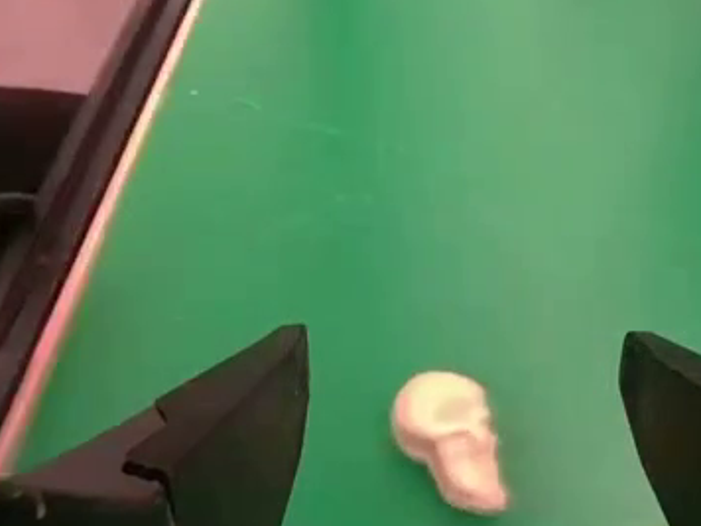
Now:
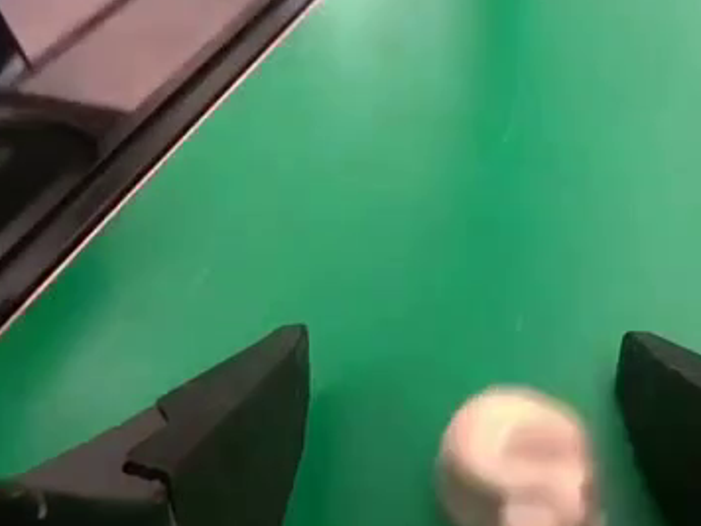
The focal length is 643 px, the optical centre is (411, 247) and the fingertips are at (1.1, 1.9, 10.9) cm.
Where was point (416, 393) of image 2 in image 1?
[365, 381]
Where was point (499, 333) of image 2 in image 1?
[414, 330]
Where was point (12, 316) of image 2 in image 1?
[27, 373]
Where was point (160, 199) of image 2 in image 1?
[121, 249]
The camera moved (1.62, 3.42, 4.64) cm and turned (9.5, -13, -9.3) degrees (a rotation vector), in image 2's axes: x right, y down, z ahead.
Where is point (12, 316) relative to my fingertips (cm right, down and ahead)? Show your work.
In image 1: (27, 373)
Lens distortion: small
Without the rotation = (27, 373) rotated by (-9.5, 13, 9.3) degrees = (172, 419)
Shift in x = 172 − 12 = 160 px
Pixels from centre = 172 − 411 = -239 px
Depth = (focal length × move right − pixels from centre × move ahead) / shift = (643 × 1.62 − (-239) × 4.64) / 160 = (1041.66 − (-1108.96)) / 160 = 2150.62 / 160 = 13.4 cm
Right of the camera = (x − centre x) × depth / focal length = (12 − 411) × 13.4 / 643 = -8.3 cm
Down from the camera = (y − centre y) × depth / focal length = (316 − 247) × 13.4 / 643 = 1.4 cm
From the fingertips = (right, down, depth) − fingertips = (-8.3, 1.4, 13.4) − (1.1, 1.9, 10.9) = (-9.4, -0.5, 2.5) cm
Between the fingers? no
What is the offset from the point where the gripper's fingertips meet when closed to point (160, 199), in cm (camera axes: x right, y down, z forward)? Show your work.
In image 1: (121, 249)
Lens distortion: small
Without the rotation = (121, 249) rotated by (-9.5, 13, 9.3) degrees = (276, 320)
Shift in y = 320 − 199 = 121 px
Pixels from centre = 320 − 247 = 73 px
Depth = (focal length × move down − pixels from centre × move ahead) / shift = (643 × 3.42 − 73 × 4.64) / 121 = (2199.06 − 338.72) / 121 = 1860.34 / 121 = 15.4 cm
Right of the camera = (x − centre x) × depth / focal length = (160 − 411) × 15.4 / 643 = -6.0 cm
Down from the camera = (y − centre y) × depth / focal length = (199 − 247) × 15.4 / 643 = -1.1 cm
From the fingertips = (right, down, depth) − fingertips = (-6.0, -1.1, 15.4) − (1.1, 1.9, 10.9) = (-7.1, -3.0, 4.5) cm
Between the fingers? no
